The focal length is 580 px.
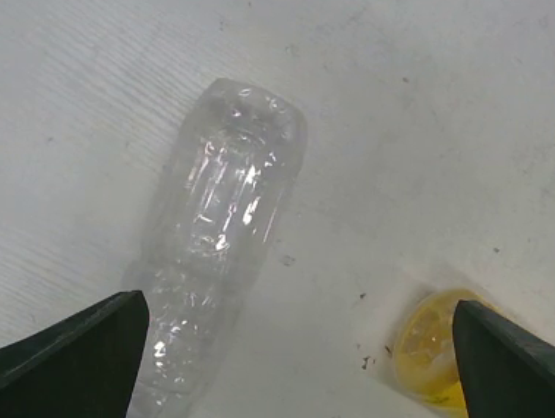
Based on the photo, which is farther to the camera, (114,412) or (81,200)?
(81,200)

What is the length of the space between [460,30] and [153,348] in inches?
10.42

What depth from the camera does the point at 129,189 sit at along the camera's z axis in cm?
31.6

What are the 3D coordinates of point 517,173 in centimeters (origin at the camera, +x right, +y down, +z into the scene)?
(15.7, -2.3, 36.9)

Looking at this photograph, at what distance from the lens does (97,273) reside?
314 millimetres

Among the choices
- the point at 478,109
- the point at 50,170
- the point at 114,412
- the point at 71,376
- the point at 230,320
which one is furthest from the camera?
the point at 478,109

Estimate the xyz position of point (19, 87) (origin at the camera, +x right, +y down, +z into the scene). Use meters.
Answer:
(-0.130, -0.061, 0.303)

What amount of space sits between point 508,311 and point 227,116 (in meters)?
0.223

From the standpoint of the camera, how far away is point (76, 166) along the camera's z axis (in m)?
0.310

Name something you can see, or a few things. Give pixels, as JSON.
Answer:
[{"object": "clear colourless bottle", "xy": [210, 251]}]

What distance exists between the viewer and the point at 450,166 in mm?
358

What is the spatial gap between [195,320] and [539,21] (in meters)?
0.287

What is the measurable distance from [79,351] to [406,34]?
293mm

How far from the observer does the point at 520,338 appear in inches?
4.25

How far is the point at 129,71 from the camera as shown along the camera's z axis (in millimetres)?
314

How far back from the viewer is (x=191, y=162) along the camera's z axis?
0.322 meters

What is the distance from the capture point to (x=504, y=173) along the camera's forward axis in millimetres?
367

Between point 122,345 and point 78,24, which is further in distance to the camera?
point 78,24
